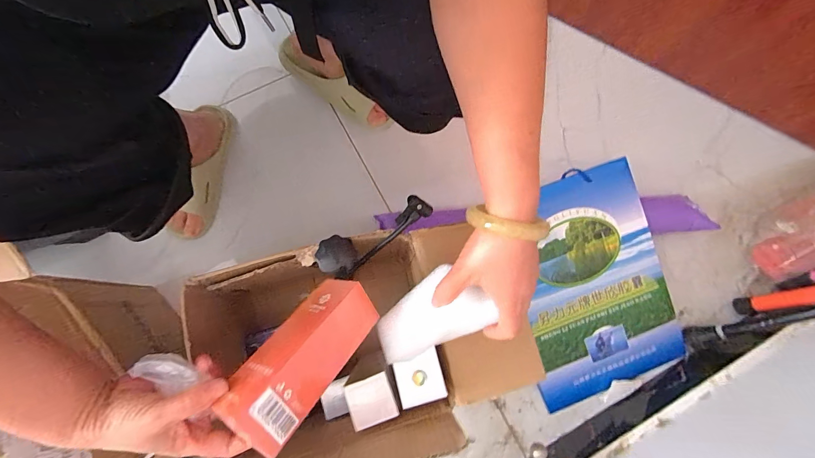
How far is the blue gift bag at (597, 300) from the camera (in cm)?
56.0
